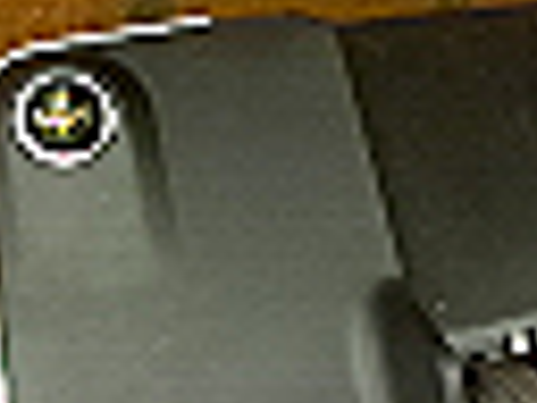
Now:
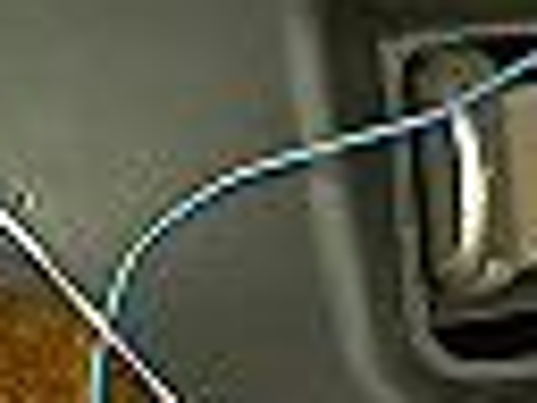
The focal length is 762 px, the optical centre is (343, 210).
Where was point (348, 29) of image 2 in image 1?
[406, 350]
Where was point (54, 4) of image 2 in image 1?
[138, 355]
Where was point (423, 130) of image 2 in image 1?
out of view
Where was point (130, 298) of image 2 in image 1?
out of view
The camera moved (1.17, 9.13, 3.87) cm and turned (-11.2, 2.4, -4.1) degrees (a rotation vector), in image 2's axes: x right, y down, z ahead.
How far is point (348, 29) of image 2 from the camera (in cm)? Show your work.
In image 1: (406, 350)
Lens distortion: small
With the camera's turn undone = (406, 350) rotated by (11.2, -2.4, 4.1) degrees = (368, 202)
Disparity in y = 202 - 29 = 173 px
Pixels from centre = 202 - 210 = -8 px
Depth = (focal length · move down - pixels from centre · move ahead) / disparity = (762 · 9.13 - (-8) · 3.87) / 173 = (6957.06 - (-30.96)) / 173 = 6988.02 / 173 = 40.4 cm
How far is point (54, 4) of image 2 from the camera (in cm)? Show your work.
In image 1: (138, 355)
Lens distortion: small
With the camera's turn undone = (138, 355) rotated by (11.2, -2.4, 4.1) degrees = (102, 189)
Disparity in y = 189 - 4 = 185 px
Pixels from centre = 189 - 210 = -21 px
Depth = (focal length · move down - pixels from centre · move ahead) / disparity = (762 · 9.13 - (-21) · 3.87) / 185 = (6957.06 - (-81.27)) / 185 = 7038.33 / 185 = 38.0 cm
